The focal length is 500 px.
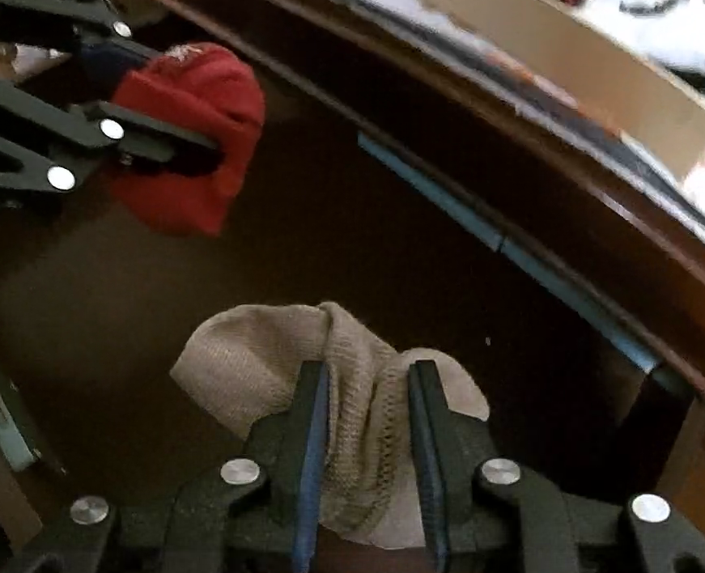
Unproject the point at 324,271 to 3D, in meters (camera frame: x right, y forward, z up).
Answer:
(-0.016, 0.289, 0.009)

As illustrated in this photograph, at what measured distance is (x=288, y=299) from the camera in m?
0.276

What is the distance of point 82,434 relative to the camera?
213 millimetres

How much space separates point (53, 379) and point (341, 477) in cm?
19.2

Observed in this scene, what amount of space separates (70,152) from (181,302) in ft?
0.518

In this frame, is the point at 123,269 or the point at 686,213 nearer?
the point at 686,213

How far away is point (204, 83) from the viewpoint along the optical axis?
0.532ft

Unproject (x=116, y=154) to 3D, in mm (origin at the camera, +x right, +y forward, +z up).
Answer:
(-70, 132, 38)

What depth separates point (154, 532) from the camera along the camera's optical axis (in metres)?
0.069

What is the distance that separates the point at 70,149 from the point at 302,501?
0.105m

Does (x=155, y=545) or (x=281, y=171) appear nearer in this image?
(x=155, y=545)

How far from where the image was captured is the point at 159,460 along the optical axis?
0.216 m

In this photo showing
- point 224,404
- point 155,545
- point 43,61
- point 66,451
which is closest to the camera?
point 155,545

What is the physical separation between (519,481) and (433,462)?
16 mm

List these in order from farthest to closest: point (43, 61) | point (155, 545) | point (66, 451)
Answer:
point (43, 61) → point (66, 451) → point (155, 545)

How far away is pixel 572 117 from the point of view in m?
0.160

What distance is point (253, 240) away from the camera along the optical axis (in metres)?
0.295

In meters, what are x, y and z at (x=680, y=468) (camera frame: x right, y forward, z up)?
(0.134, 0.164, -0.078)

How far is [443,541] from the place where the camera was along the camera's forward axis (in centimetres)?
7.0

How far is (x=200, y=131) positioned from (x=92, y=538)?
0.459 ft

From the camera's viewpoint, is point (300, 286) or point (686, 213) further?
point (300, 286)

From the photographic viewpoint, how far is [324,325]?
0.136 m

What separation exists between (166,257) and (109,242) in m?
0.040
